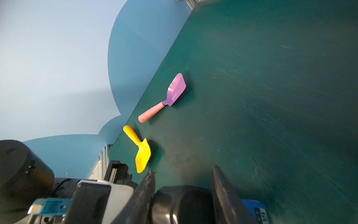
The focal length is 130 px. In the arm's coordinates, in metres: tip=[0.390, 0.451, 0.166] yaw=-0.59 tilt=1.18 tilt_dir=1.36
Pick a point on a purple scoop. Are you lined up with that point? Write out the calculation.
Purple scoop: at (172, 92)
Where the gripper would land, going straight down: (245, 179)
Error right in the picture ~ -0.141 m
Error up in the picture ~ 0.210 m
Picture right, in the arm's axes = (cos(yaw), sin(yaw)) = (cos(-0.59), sin(-0.59)) = (0.831, -0.556)
Picture up, in the arm's axes = (-sin(yaw), cos(yaw)) = (0.556, 0.831)
Move = error right * picture right + error up * picture up = -0.141 * (0.831, -0.556) + 0.210 * (0.556, 0.831) = (0.000, 0.253) m
Target = tip + move = (0.390, 0.451) + (0.000, 0.253) = (0.390, 0.704) m
Distance to move = sqrt(0.000**2 + 0.253**2) = 0.253 m
Lined up (within 0.02 m)? 0.253 >= 0.02, so no
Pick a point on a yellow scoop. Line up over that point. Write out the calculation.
Yellow scoop: at (142, 153)
Where the gripper would land, going straight down: (245, 179)
Error right in the picture ~ -0.271 m
Error up in the picture ~ 0.071 m
Picture right, in the arm's axes = (cos(yaw), sin(yaw)) = (cos(-0.59), sin(-0.59)) = (0.831, -0.556)
Picture up, in the arm's axes = (-sin(yaw), cos(yaw)) = (0.556, 0.831)
Move = error right * picture right + error up * picture up = -0.271 * (0.831, -0.556) + 0.071 * (0.556, 0.831) = (-0.186, 0.210) m
Target = tip + move = (0.390, 0.451) + (-0.186, 0.210) = (0.204, 0.661) m
Distance to move = sqrt((-0.186)**2 + 0.210**2) = 0.281 m
Already lined up (within 0.02 m)? 0.281 >= 0.02, so no
